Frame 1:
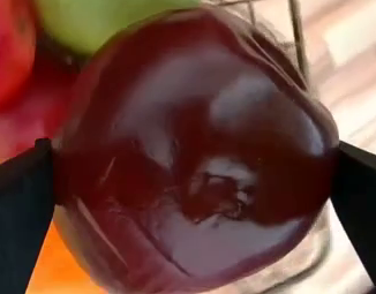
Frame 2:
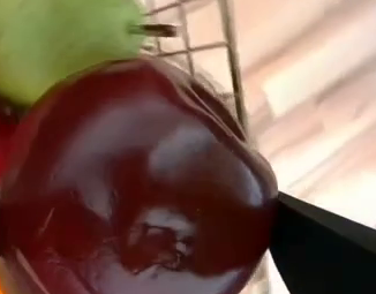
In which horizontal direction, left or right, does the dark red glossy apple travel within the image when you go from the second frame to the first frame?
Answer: right
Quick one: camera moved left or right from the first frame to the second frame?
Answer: right
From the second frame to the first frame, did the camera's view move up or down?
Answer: down
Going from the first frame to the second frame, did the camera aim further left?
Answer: no
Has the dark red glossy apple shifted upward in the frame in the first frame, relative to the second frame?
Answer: yes
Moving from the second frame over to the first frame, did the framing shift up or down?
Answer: down
